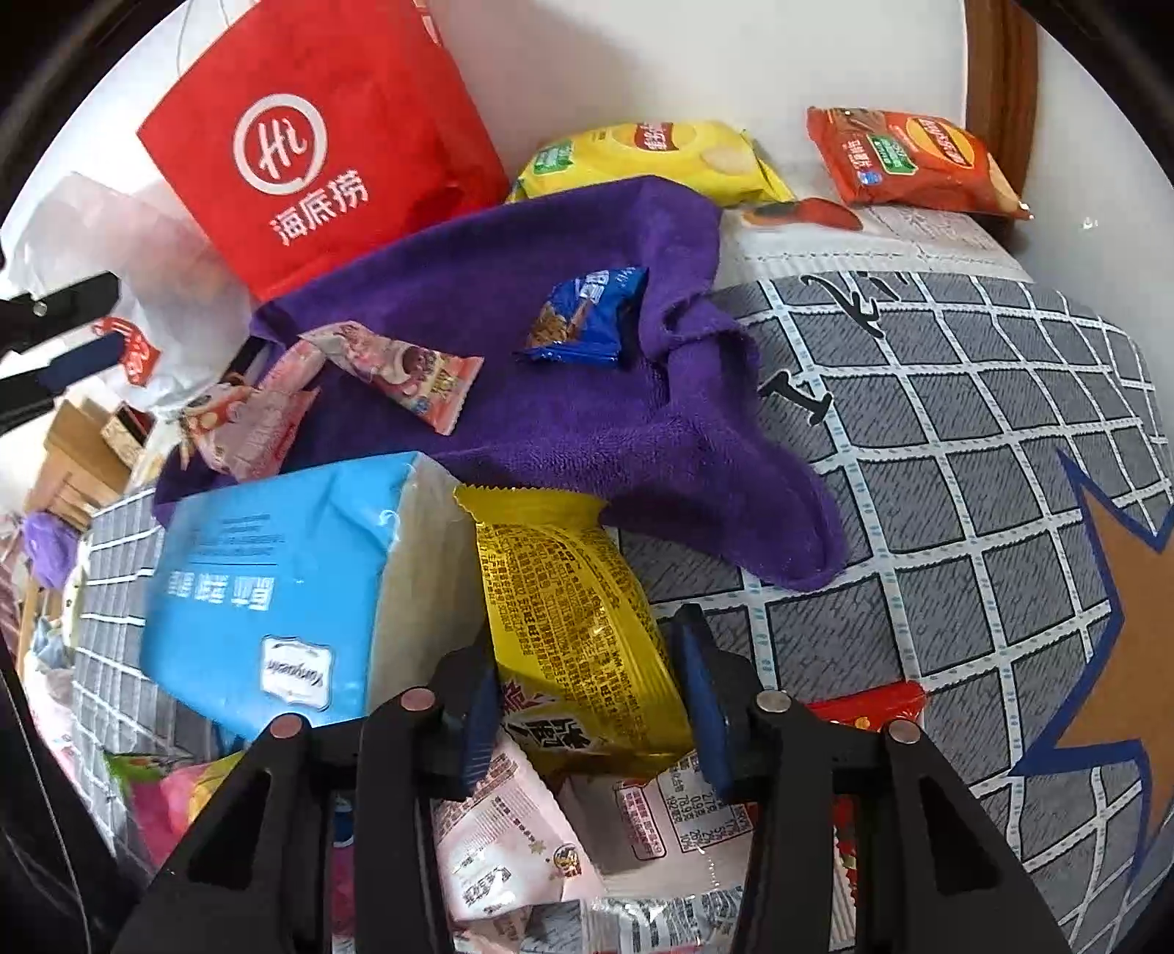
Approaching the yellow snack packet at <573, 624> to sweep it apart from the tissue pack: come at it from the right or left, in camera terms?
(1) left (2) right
(1) left
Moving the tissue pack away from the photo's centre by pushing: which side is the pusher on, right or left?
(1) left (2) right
(2) right
